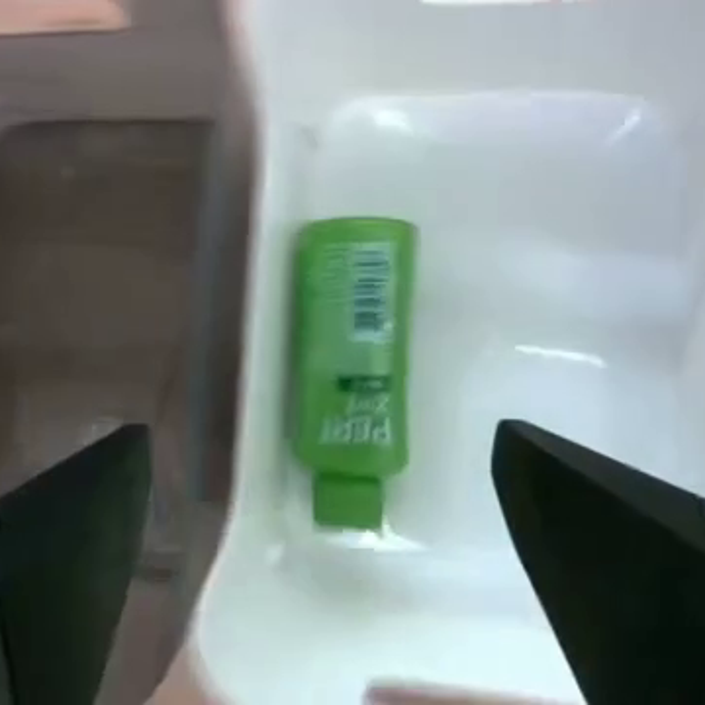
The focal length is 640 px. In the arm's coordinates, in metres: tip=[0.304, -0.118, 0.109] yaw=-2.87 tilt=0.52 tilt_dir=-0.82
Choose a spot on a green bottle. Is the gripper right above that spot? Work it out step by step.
Green bottle: at (353, 367)
Where the gripper would land: (388, 438)
Offset right in the picture ≈ -0.011 m
Offset up in the picture ≈ 0.022 m
Picture right, in the arm's axes = (cos(yaw), sin(yaw)) = (cos(-2.87), sin(-2.87)) = (-0.963, -0.268)
Picture up, in the arm's axes = (-sin(yaw), cos(yaw)) = (0.268, -0.963)
Move = offset right · picture right + offset up · picture up = -0.011 · (-0.963, -0.268) + 0.022 · (0.268, -0.963) = (0.016, -0.018) m
Target = tip + move = (0.304, -0.118) + (0.016, -0.018) = (0.320, -0.136) m
Distance to move = √(0.016² + (-0.018)²) = 0.024 m
Lined up (within 0.02 m)? 0.024 ≥ 0.02, so no
